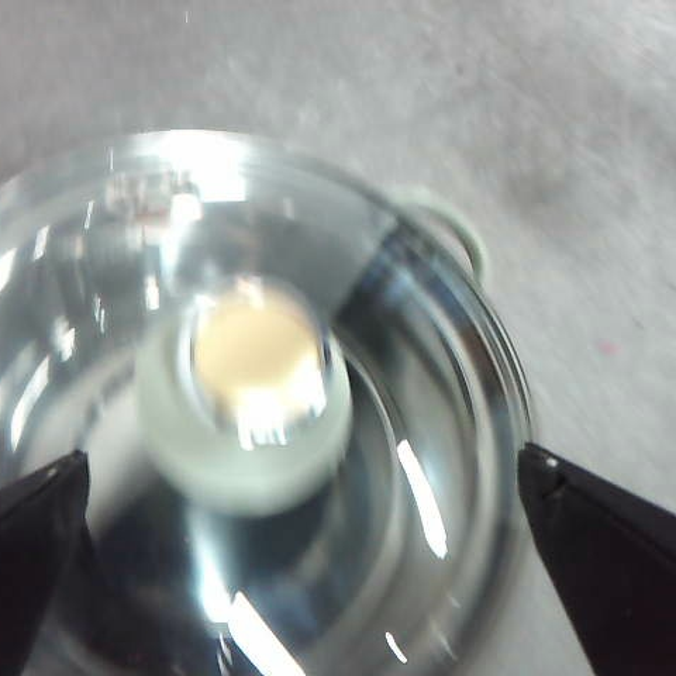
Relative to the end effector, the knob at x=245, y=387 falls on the left.
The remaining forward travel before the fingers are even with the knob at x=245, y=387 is 5.1 cm.
